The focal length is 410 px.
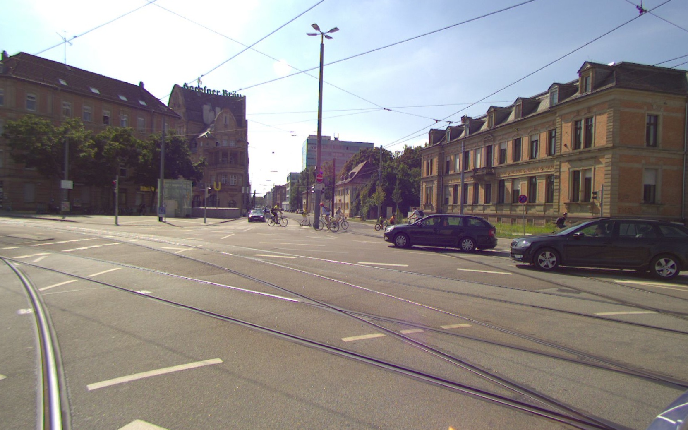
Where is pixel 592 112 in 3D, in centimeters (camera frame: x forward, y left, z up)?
(3311, -1996, 794)

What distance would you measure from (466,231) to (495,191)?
34.0 m

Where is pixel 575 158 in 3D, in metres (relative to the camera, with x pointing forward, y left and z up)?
(34.45, -19.33, 4.54)

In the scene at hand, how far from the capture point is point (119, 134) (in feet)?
168

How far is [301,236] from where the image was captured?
19.8m

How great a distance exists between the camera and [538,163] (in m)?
40.1

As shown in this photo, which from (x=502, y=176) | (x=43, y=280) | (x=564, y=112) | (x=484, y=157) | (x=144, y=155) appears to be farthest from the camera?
(x=144, y=155)

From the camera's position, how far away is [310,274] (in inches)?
361

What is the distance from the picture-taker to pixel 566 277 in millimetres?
9600

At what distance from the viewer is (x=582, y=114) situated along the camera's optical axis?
34.1m

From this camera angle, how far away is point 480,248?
55.5 ft

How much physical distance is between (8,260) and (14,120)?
51.2 m

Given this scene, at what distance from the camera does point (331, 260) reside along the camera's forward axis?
11.5 metres

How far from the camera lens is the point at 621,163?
3091 cm

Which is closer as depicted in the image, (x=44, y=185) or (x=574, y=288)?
(x=574, y=288)

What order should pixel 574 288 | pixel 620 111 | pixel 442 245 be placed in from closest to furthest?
pixel 574 288
pixel 442 245
pixel 620 111

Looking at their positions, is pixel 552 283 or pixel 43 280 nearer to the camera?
pixel 43 280

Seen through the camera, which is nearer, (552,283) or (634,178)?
(552,283)

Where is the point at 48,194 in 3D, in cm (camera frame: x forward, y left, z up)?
(5219, 3775, 247)

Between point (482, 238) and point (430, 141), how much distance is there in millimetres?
49590

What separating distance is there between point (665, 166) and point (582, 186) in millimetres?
5676

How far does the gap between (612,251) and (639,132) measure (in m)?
26.9

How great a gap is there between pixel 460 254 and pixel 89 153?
4784 centimetres
